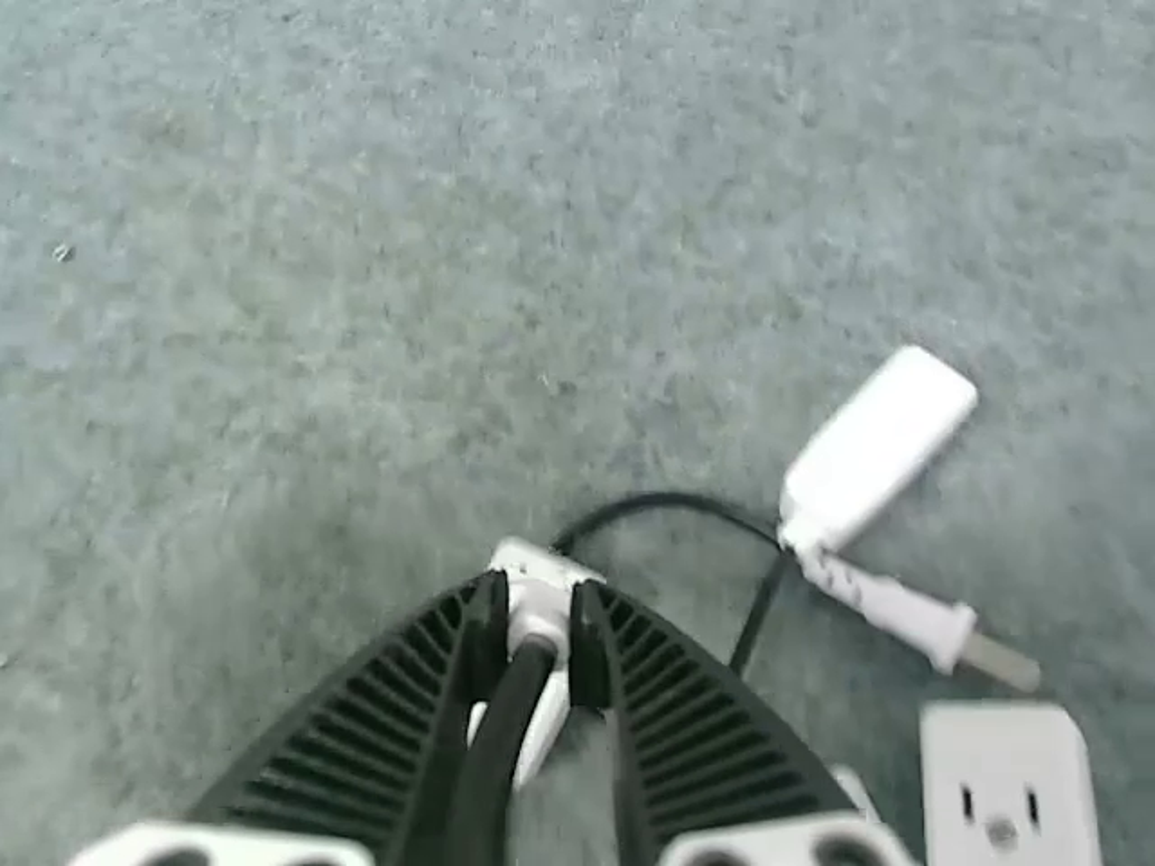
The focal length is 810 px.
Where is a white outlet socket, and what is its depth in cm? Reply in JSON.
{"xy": [1011, 785], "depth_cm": 17.0}
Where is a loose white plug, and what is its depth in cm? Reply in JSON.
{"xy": [879, 450], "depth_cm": 19.3}
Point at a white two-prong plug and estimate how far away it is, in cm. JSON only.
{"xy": [536, 601], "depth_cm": 12.6}
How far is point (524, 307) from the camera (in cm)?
24.3
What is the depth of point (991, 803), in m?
0.170
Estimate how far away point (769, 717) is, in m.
0.092
